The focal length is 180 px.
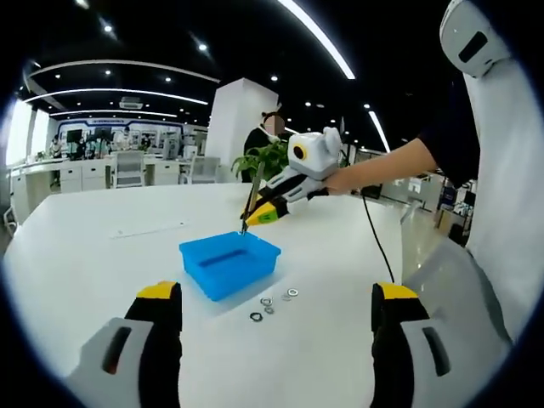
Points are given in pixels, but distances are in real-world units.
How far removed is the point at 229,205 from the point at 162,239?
403 millimetres

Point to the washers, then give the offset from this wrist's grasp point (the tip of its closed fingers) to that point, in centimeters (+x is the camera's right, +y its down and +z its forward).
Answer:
[268,304], offset (-1.6, 10.6, 14.6)

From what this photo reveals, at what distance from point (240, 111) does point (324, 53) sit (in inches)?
74.71

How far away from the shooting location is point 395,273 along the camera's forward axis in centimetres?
38.4

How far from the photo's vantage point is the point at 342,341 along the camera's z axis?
19.1cm

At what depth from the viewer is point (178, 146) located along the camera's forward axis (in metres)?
2.993

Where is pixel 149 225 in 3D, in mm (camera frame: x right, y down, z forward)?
(-367, 62, 426)

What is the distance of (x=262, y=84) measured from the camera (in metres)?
3.243

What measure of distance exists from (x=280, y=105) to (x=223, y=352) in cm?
460.8

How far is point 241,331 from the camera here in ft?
0.652

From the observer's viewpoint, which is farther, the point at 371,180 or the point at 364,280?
the point at 364,280

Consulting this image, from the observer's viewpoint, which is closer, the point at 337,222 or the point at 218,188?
the point at 337,222

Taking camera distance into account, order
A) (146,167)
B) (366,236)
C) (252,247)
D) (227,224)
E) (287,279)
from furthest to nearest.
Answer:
(146,167) > (366,236) > (227,224) > (252,247) > (287,279)

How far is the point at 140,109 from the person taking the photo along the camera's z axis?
397.2cm

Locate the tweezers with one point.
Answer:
(250,200)

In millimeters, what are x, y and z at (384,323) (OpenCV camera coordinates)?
(51, 55, 58)

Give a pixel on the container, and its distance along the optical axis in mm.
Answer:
[230,263], 357 mm

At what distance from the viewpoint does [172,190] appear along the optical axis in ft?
2.792

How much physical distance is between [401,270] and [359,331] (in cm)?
29.9

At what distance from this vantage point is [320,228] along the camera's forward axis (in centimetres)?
66.9
